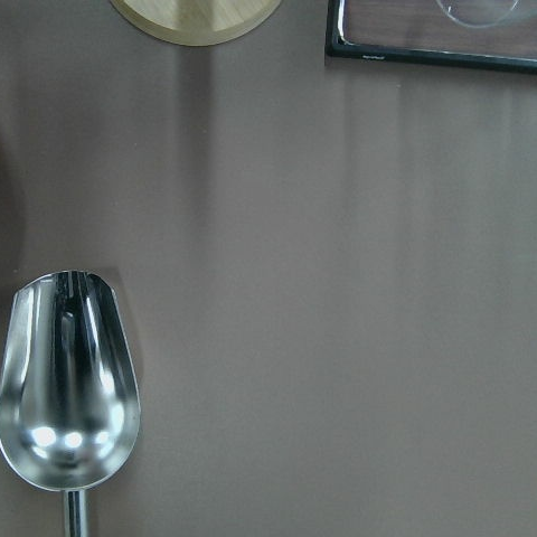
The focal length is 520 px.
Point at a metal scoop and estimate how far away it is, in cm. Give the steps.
Position in the image: (67, 402)
Endpoints: (58, 490), (85, 273)
Size in pixels = √((85 − 58)² + (490 − 273)²) = 219 px
Actual size ≈ 14.7 cm
Depth = focal length × actual size / size in pixels = 520 × 14.7 / 219 = 34.9 cm
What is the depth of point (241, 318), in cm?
39.0
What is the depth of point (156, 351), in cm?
39.0
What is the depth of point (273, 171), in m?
0.382
